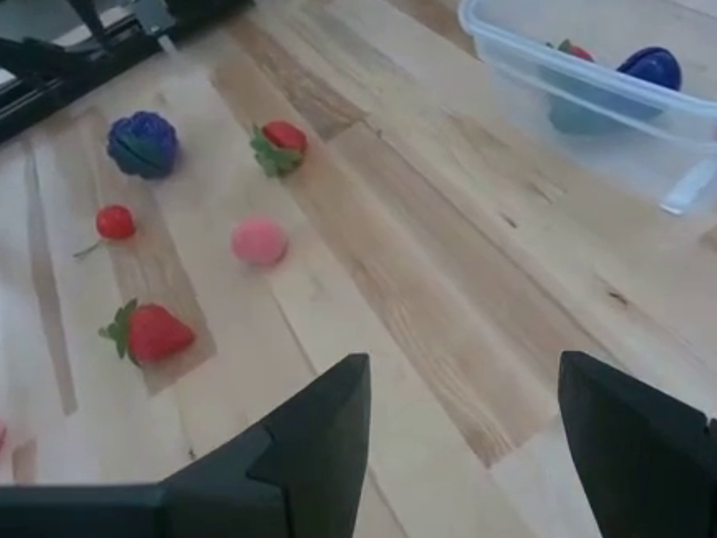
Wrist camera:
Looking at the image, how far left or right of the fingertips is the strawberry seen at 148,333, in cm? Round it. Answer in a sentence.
The lateral offset of the strawberry seen at 148,333 from the gripper fingertips is 16 cm left.

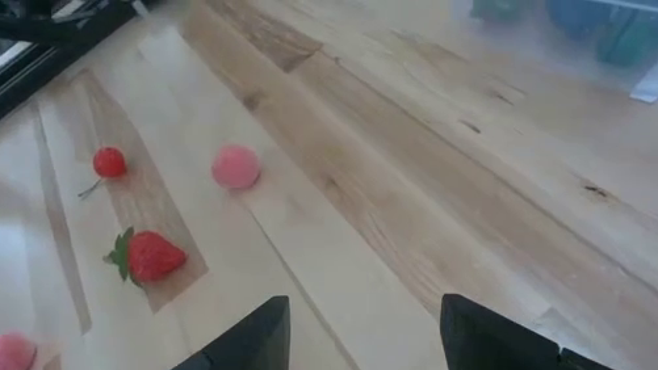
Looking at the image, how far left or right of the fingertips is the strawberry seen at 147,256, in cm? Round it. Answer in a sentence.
The lateral offset of the strawberry seen at 147,256 from the gripper fingertips is 12 cm left.

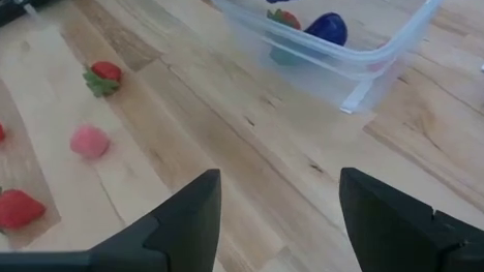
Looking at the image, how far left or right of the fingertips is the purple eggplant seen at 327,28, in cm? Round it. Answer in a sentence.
The lateral offset of the purple eggplant seen at 327,28 from the gripper fingertips is 6 cm right.

